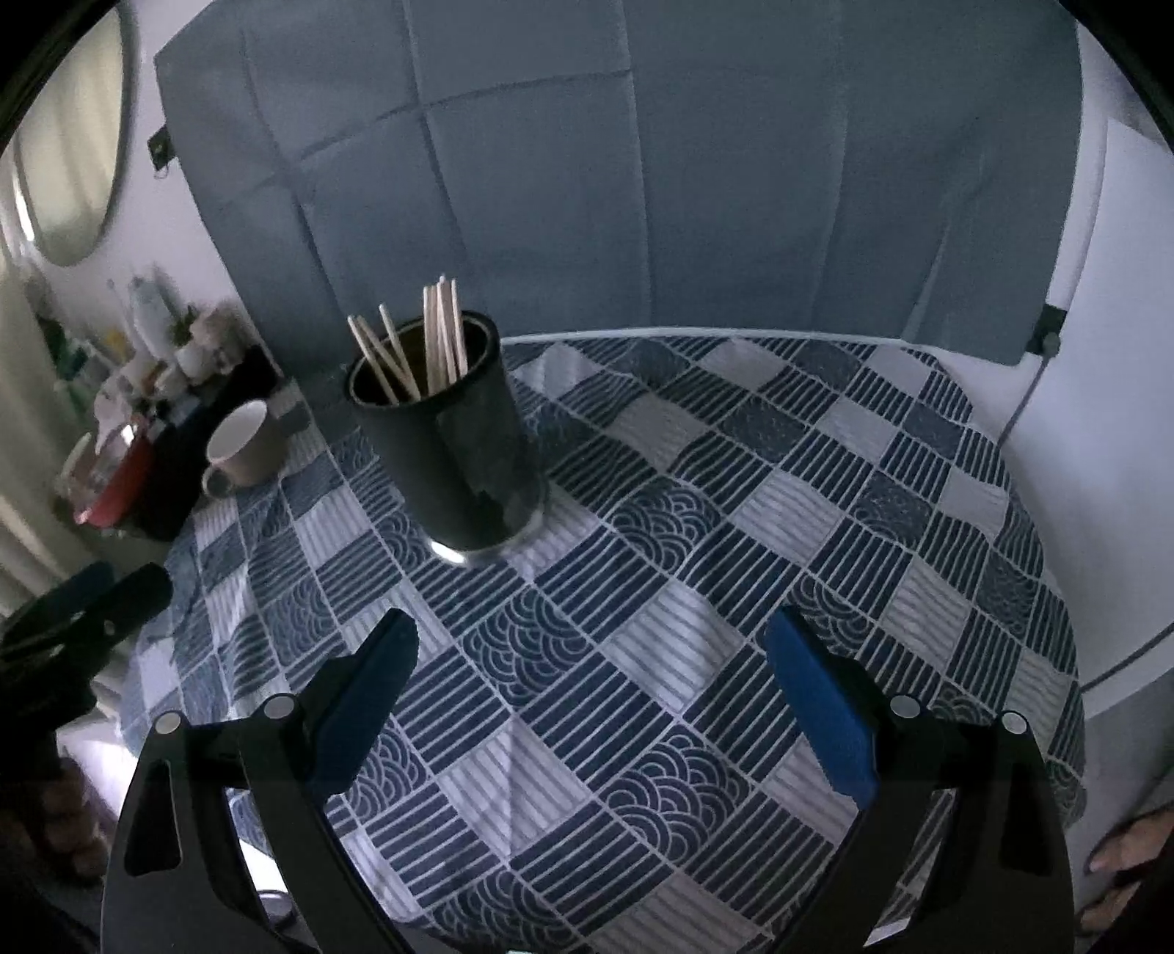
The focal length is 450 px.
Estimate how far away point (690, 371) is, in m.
0.479
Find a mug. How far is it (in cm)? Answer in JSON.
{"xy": [246, 448], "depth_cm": 40.0}
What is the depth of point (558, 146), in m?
0.347
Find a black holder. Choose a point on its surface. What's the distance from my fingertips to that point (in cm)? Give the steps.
Where the fingertips would meet: pixel (589, 612), depth ≈ 12.9 cm
Black holder: pixel (458, 455), depth ≈ 27.2 cm
Forward = object depth - fingertip depth = 27.2 - 12.9 = 14.3 cm
Right of the fingertips ≈ -8.0 cm
Down from the fingertips ≈ -5.7 cm
Straight-line distance = √(forward² + right² + down²) = √(14.3² + (-8.0)² + (-5.7)²) = 17.3 cm
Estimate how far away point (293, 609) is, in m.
0.340
